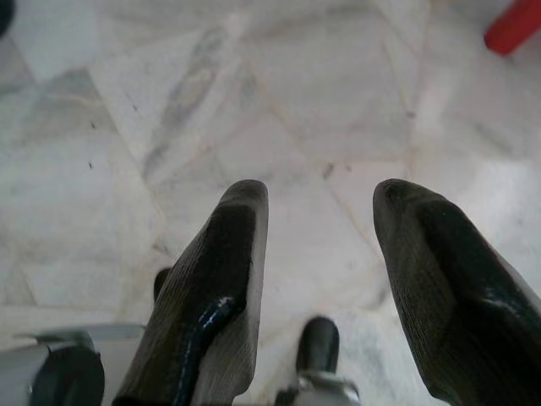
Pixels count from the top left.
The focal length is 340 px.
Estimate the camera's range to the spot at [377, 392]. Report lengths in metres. Estimated at 0.583 metres.
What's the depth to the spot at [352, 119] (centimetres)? Maybe 68.9 centimetres.
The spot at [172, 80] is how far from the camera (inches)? 30.4 inches.
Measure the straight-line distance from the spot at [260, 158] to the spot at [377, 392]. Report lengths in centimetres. The distance is about 47.5 centimetres.
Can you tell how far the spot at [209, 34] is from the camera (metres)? 0.789 metres, roughly.
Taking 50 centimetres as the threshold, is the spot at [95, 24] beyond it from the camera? yes
